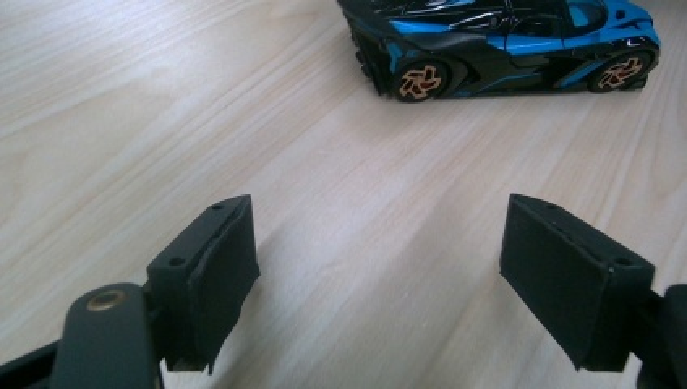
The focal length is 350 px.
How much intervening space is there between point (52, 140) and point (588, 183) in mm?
203

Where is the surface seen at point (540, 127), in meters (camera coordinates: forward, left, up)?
(0.150, -0.084, 0.029)

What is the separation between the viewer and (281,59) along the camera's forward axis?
15.7 cm

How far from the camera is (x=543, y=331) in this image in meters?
0.109

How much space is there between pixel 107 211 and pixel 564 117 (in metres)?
0.184

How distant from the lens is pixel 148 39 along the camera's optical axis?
156 mm

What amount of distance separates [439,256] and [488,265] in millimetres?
17

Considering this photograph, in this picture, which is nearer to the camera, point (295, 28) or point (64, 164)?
point (64, 164)

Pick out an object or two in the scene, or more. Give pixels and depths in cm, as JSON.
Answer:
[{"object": "car", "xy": [501, 41], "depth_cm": 13.4}]

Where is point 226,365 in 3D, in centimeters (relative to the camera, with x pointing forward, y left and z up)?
(9.7, 3.3, -4.7)

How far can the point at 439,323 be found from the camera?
107 millimetres

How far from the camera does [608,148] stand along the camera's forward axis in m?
0.147

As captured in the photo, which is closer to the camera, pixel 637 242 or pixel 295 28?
pixel 637 242

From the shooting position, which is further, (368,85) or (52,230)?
(368,85)

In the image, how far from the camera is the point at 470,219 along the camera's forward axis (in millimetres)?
125

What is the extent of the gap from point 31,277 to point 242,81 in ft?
0.323

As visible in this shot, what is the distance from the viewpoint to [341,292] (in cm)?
10.9

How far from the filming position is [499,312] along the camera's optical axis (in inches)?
4.35
